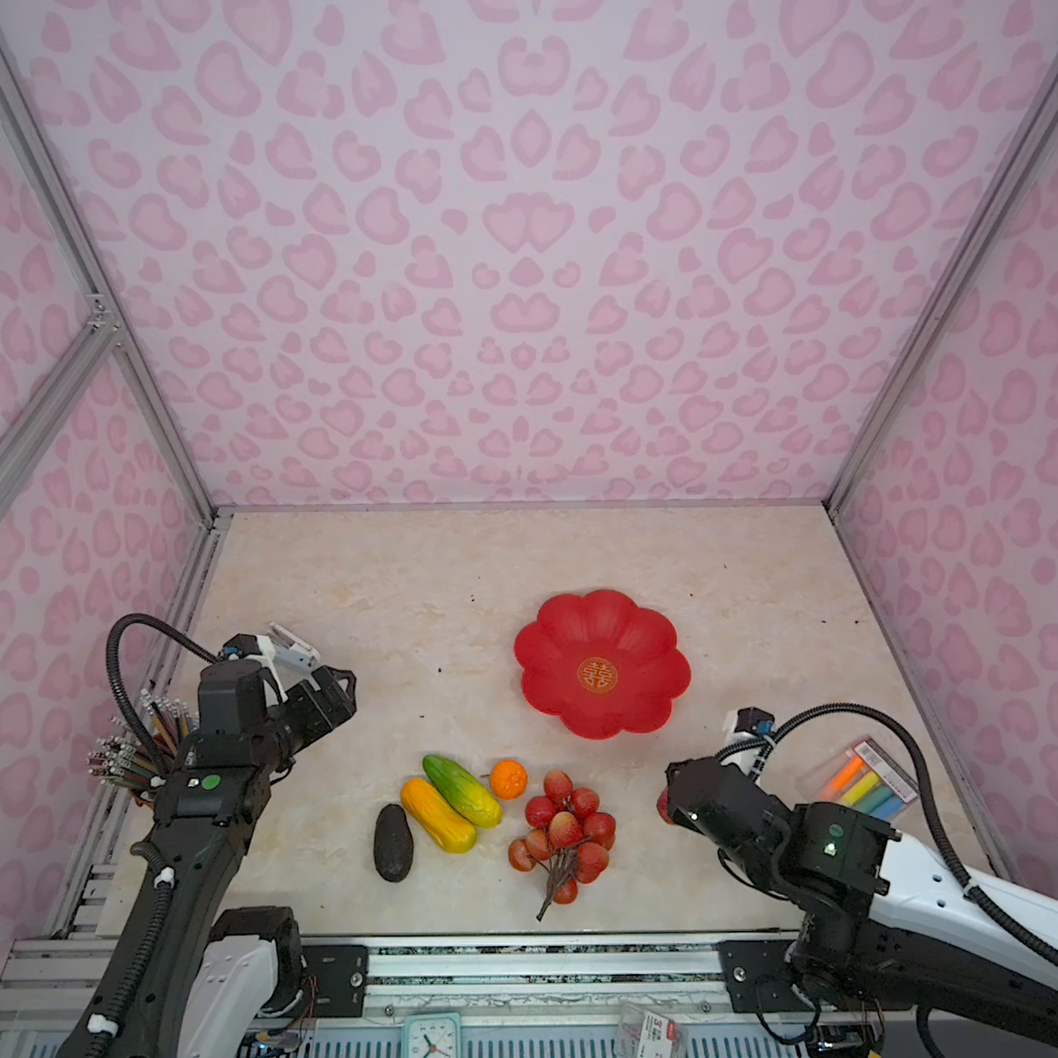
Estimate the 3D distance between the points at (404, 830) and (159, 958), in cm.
40.4
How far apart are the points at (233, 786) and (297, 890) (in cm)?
33.0
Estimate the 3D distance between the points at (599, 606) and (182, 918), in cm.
70.7
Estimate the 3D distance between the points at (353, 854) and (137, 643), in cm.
51.2
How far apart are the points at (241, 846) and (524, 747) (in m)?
0.46
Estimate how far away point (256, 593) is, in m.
1.12
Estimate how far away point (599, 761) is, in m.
0.93
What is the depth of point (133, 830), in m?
0.87
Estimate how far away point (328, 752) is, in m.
0.93
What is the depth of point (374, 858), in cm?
80.9
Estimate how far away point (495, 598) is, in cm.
110.1
